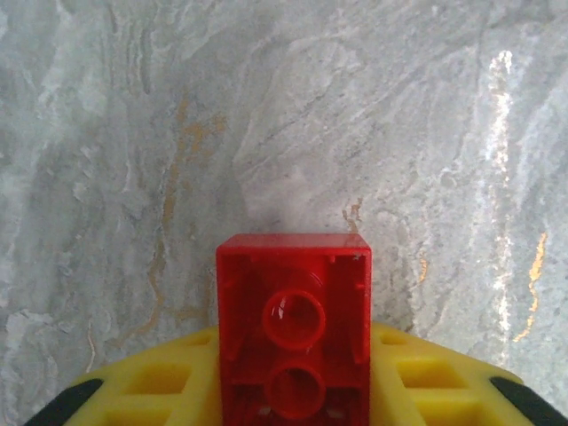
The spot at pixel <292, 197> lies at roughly 9cm from the camera.
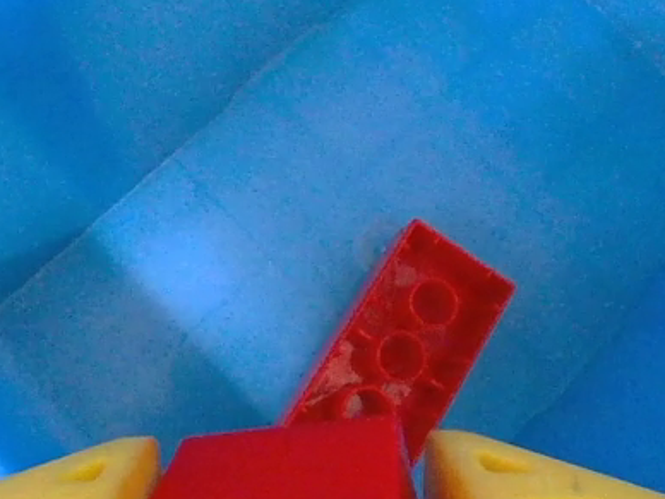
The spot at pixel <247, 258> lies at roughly 19cm from the camera.
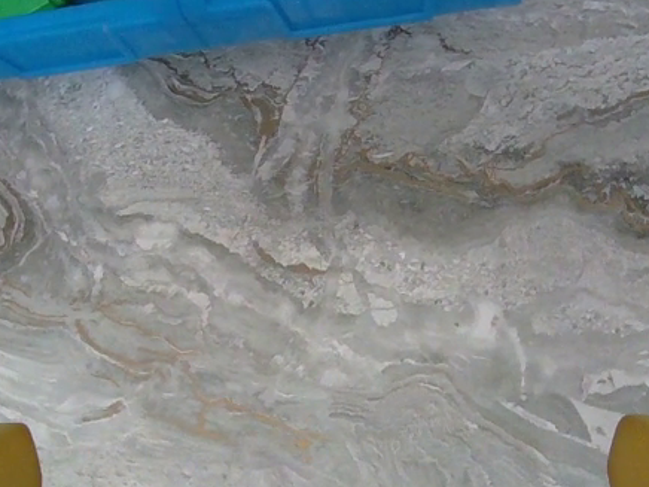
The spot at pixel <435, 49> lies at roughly 29cm from the camera.
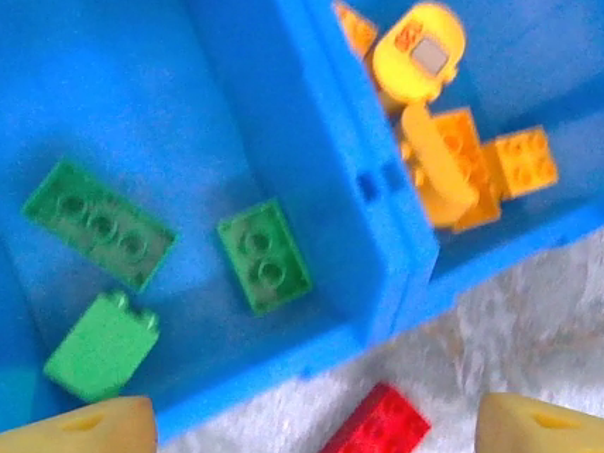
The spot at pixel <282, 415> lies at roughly 29cm from the camera.
